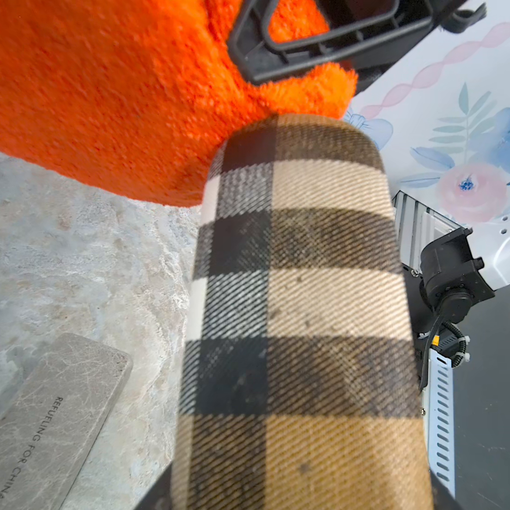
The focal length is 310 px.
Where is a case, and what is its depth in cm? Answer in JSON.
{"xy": [302, 312], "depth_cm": 7.3}
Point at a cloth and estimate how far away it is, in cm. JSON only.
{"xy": [77, 95], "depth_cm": 9.7}
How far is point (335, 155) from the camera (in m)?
0.09
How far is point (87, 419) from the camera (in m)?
0.25
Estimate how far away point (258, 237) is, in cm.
8.2
